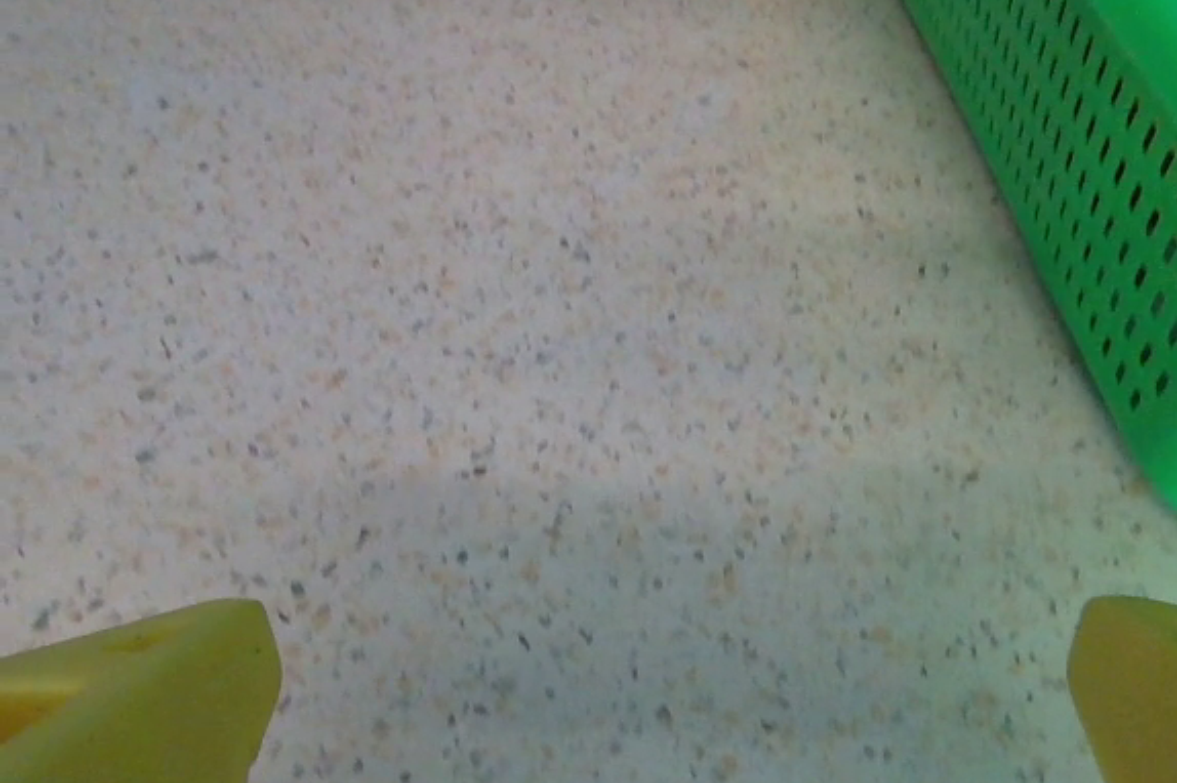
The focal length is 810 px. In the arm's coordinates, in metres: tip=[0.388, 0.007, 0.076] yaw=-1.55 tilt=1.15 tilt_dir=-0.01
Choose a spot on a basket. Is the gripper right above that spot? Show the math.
Basket: pixel (1067, 148)
Where the gripper would land: (648, 766)
Offset right in the picture ≈ 0.097 m
Offset up in the picture ≈ 0.122 m
Picture right, in the arm's axes = (cos(yaw), sin(yaw)) = (cos(-1.55), sin(-1.55)) = (0.021, -1.000)
Picture up, in the arm's axes = (-sin(yaw), cos(yaw)) = (1.000, 0.021)
Move = offset right × picture right + offset up × picture up = 0.097 × (0.021, -1.000) + 0.122 × (1.000, 0.021) = (0.124, -0.094) m
New position = tip + move = (0.388, 0.007) + (0.124, -0.094) = (0.512, -0.087) m
Distance to move = √(0.124² + (-0.094)²) = 0.156 m
Lined up (within 0.02 m)? 0.156 ≥ 0.02, so no
